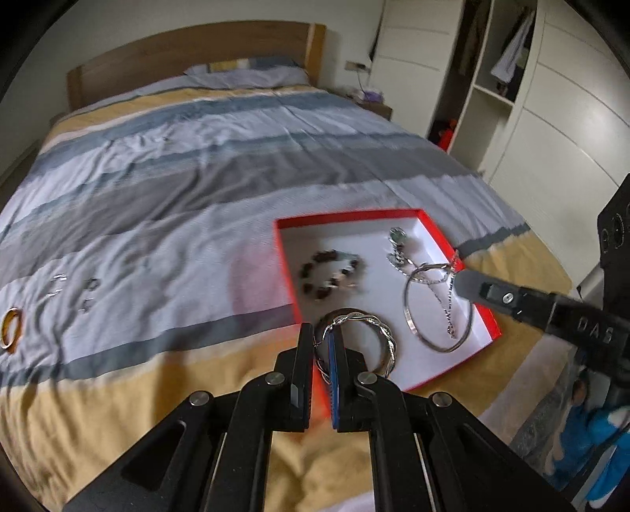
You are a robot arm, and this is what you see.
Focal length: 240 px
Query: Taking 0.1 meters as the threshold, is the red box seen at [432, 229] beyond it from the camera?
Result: yes
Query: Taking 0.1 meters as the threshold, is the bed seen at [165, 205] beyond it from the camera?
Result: yes
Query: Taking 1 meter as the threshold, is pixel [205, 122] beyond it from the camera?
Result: no
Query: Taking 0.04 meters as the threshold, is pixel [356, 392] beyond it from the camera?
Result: yes
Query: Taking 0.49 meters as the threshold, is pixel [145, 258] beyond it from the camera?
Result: no
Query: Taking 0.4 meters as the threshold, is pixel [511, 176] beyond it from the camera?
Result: yes
